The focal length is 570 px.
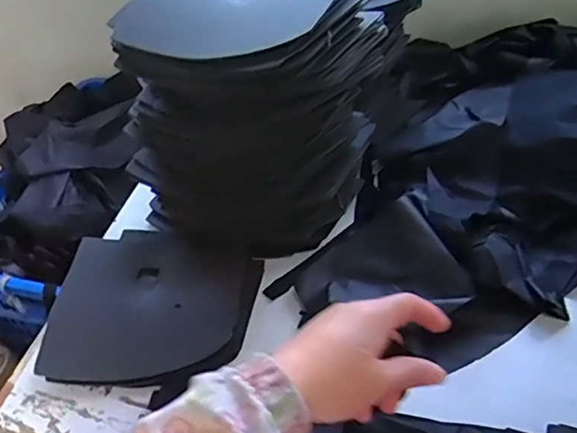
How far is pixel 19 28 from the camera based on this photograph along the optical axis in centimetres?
126.8

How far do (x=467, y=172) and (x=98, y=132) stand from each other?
0.70 m

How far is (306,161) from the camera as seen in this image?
0.66m

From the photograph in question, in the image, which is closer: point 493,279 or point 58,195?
point 493,279

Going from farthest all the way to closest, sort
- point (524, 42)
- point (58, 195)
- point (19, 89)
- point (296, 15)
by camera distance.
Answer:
point (19, 89)
point (58, 195)
point (524, 42)
point (296, 15)

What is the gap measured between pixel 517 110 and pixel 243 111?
1.265 feet

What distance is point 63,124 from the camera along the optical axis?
1.10 meters

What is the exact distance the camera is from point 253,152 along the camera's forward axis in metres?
0.64

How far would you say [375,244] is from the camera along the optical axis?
0.67 metres

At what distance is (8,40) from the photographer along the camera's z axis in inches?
50.81

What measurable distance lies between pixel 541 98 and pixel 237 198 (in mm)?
432

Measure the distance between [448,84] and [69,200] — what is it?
720 millimetres

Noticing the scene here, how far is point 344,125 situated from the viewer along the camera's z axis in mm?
717

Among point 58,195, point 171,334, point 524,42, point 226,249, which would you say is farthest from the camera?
point 58,195

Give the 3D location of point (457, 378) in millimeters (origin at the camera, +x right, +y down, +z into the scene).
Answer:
(180, 173, 607)

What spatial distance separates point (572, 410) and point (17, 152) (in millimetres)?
980

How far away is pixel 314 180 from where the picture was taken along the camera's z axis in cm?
67.6

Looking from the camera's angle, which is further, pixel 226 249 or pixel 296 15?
pixel 226 249

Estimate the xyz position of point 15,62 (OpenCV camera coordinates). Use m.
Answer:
(-0.648, -0.366, 1.328)

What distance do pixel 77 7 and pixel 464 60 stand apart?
0.81 metres

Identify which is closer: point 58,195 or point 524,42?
point 524,42

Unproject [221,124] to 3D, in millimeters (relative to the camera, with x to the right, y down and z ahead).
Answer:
(-74, -101, 623)

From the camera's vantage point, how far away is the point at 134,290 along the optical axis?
2.237ft
